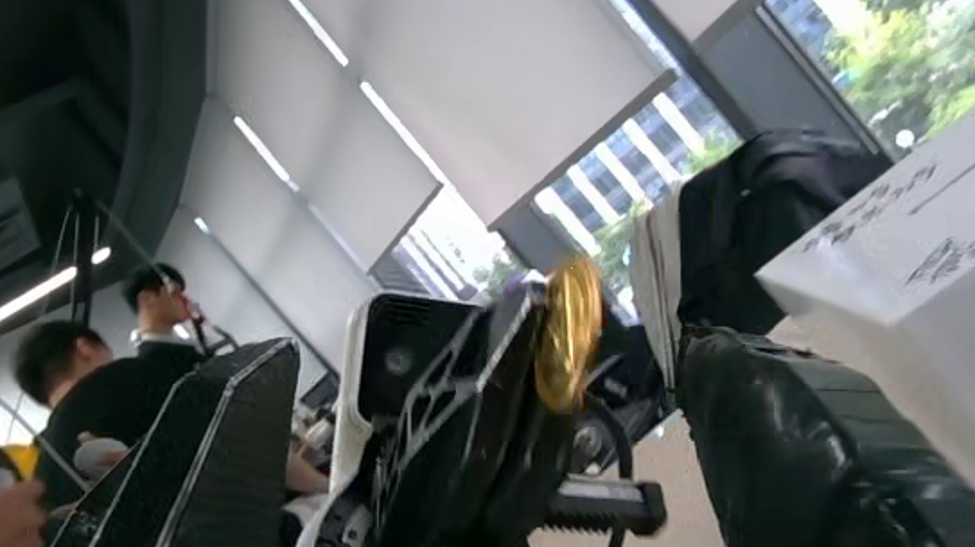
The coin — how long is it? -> 2.3 cm
